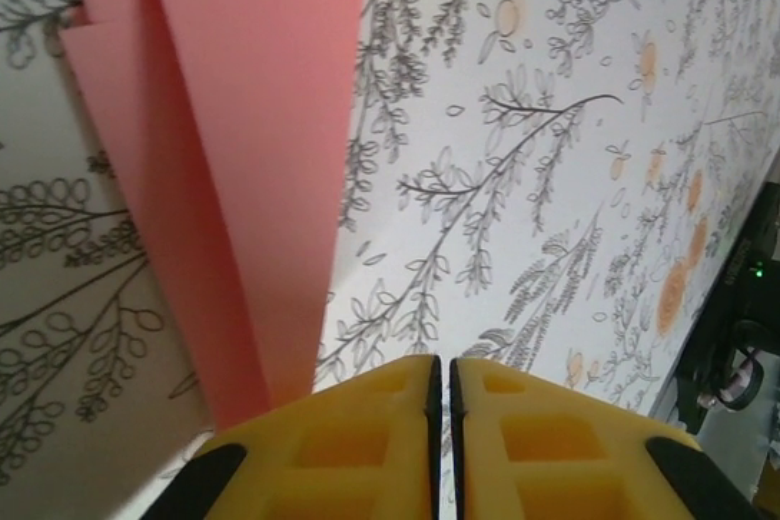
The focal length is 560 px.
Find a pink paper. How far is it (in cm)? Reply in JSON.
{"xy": [123, 60], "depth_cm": 7.1}
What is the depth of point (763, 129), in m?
0.385
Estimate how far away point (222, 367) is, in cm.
8.9
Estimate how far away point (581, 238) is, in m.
0.189
